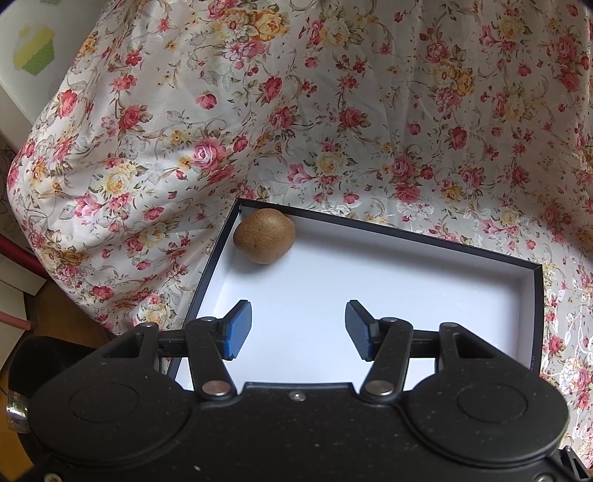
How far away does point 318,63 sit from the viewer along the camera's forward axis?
222 mm

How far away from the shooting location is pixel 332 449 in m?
0.042

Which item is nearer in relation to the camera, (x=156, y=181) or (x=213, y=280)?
(x=156, y=181)

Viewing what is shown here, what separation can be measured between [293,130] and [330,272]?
0.489 feet

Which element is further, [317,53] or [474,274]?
[474,274]

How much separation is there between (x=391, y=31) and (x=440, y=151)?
0.454ft

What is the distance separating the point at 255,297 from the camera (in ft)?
0.850

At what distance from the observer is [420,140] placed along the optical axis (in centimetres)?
25.7

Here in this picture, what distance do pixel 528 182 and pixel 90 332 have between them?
3.273 ft

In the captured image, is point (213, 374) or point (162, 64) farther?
point (162, 64)

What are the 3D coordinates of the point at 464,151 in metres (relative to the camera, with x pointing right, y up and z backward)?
(0.185, 0.100, -0.258)

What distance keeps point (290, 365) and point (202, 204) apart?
0.582 ft

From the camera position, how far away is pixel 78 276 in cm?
20.6

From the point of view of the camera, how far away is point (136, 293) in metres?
0.268

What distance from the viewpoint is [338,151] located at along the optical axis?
277 mm

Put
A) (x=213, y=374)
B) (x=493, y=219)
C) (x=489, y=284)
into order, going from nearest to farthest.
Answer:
(x=213, y=374), (x=489, y=284), (x=493, y=219)

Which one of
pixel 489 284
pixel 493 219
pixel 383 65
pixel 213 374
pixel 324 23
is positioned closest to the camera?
pixel 213 374

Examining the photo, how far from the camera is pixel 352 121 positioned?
25.5 centimetres

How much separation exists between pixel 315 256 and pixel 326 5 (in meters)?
0.239

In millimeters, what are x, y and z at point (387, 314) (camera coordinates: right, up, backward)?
(80, -67, -239)

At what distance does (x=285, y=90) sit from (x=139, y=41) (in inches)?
5.47

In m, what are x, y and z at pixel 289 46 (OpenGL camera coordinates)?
(-0.008, 0.153, -0.179)

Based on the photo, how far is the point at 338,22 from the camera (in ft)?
0.625
